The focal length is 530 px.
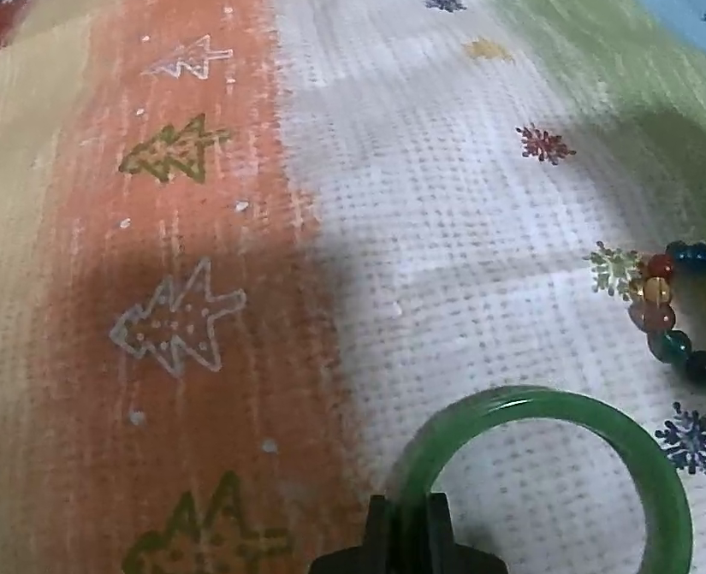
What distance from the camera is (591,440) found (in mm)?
120

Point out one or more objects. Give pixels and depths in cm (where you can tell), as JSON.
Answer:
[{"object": "striped cloth", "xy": [192, 79], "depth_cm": 21.1}, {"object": "bracelet", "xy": [681, 342]}, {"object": "green bangle", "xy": [657, 497]}]

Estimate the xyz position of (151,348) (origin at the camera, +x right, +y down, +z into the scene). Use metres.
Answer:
(-0.057, 0.016, 0.141)

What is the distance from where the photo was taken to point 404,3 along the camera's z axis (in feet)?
0.793

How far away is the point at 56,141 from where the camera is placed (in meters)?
0.200

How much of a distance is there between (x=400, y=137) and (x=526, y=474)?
121 mm

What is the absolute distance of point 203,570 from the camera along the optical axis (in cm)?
10.7

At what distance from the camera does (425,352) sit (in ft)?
0.446

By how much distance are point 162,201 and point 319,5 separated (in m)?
0.142

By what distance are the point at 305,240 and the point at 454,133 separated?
7.0cm

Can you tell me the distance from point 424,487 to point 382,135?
0.121 meters

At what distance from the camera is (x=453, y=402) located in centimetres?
12.8

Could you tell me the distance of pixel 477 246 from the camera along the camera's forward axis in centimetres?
15.4

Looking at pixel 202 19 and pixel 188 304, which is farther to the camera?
pixel 202 19

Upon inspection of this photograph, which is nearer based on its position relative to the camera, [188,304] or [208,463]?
[208,463]

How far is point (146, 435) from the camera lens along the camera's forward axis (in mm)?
127

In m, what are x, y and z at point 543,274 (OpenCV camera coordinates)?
(0.056, -0.005, 0.148)

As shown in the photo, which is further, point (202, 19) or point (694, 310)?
point (202, 19)
